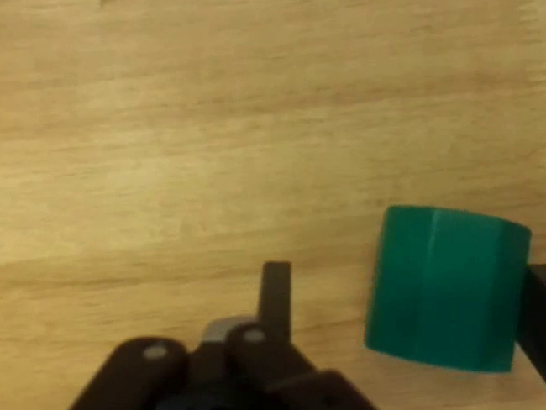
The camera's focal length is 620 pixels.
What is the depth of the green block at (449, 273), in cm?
15.6
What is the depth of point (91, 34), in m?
0.196
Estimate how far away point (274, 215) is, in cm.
19.0
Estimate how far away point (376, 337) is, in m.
0.163
